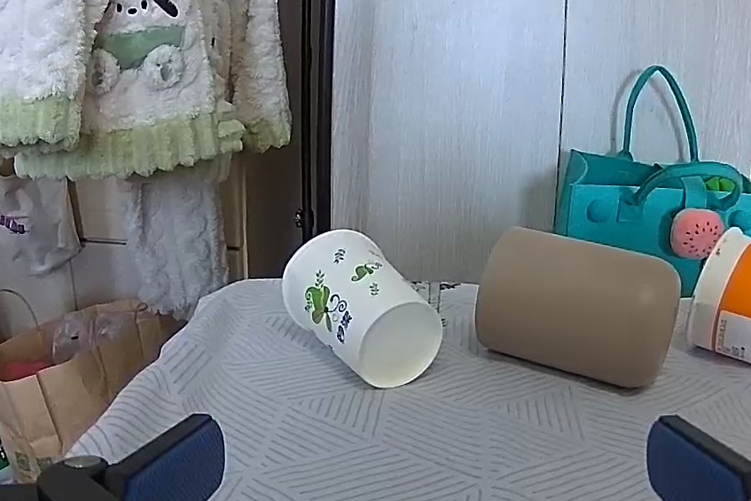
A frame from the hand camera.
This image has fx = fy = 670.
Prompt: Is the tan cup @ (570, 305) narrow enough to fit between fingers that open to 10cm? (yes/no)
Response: Yes

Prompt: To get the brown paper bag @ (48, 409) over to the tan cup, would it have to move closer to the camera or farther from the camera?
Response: Closer

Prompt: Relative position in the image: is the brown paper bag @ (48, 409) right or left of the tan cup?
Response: Left

